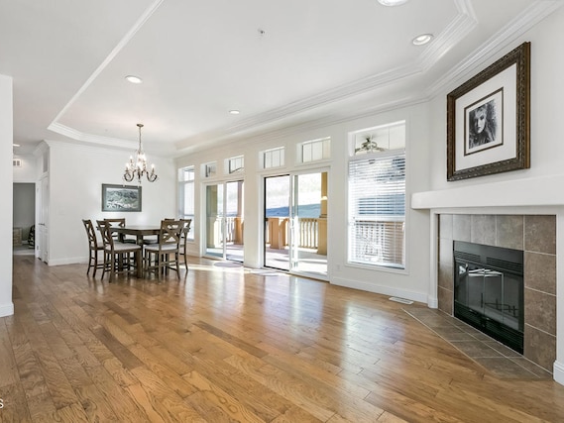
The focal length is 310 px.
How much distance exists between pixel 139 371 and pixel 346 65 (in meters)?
3.50

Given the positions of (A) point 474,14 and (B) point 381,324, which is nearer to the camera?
(A) point 474,14

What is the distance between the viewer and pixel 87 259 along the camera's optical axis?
6859 millimetres

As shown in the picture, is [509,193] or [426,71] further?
[426,71]

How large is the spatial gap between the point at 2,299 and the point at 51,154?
4.27 metres

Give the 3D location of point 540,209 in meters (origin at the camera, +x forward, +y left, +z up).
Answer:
(2.28, -1.90, 0.01)

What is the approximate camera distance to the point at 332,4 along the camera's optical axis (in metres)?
2.42

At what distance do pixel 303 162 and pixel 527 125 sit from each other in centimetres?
334

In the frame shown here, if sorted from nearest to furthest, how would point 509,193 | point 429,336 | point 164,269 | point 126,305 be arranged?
point 509,193, point 429,336, point 126,305, point 164,269

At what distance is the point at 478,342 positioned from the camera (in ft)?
9.04

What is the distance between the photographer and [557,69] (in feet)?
7.17

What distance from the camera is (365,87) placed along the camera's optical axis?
3856mm

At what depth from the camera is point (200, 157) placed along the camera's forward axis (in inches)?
297

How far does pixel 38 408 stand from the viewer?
1738mm

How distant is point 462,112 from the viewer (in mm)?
3225

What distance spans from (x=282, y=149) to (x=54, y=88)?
139 inches

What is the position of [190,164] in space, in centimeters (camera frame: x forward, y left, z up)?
(789, 235, 120)

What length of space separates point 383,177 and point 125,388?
151 inches

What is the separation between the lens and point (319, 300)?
156 inches

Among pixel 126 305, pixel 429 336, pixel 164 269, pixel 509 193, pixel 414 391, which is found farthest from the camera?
pixel 164 269

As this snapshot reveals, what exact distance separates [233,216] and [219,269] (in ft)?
5.31

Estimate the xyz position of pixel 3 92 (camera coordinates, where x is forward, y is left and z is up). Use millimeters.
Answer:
(3268, 2985, 1274)

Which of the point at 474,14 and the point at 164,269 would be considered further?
the point at 164,269
